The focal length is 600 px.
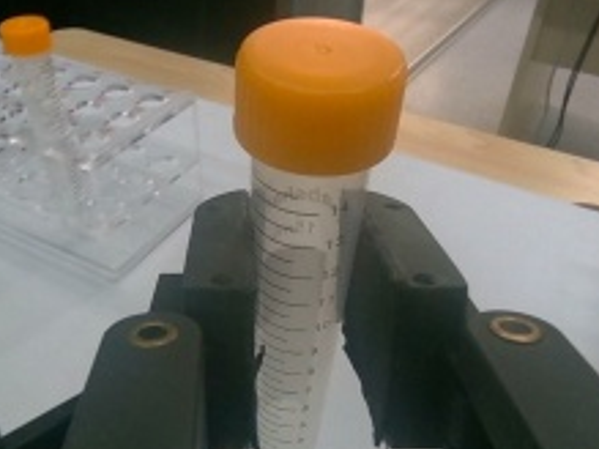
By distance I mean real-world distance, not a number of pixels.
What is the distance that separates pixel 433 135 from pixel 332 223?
0.421 meters

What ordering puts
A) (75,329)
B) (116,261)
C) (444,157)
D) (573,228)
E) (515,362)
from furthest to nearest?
(444,157)
(573,228)
(116,261)
(75,329)
(515,362)

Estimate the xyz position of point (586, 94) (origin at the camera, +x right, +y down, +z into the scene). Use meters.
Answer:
(0.970, -0.440, 2.105)

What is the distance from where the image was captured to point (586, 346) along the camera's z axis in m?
0.283

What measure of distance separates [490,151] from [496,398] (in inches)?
16.67

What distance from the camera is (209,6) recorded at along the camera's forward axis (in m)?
1.448

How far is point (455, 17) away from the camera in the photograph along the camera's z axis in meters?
2.675

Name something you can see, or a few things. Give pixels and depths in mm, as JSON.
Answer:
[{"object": "orange-capped tube", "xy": [310, 250], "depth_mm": 76}]

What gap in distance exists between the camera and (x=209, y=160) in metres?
0.398

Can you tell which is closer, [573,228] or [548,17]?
[573,228]

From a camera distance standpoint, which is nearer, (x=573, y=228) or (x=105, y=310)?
(x=105, y=310)

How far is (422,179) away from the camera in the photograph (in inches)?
15.32

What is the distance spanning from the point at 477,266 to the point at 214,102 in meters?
0.277

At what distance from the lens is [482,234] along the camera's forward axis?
1.142ft

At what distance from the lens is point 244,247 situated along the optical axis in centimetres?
7.7

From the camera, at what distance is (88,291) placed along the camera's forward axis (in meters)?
0.295

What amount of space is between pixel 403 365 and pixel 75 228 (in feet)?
0.888

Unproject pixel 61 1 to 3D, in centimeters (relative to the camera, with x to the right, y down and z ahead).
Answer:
(-49.8, -46.6, 122.5)
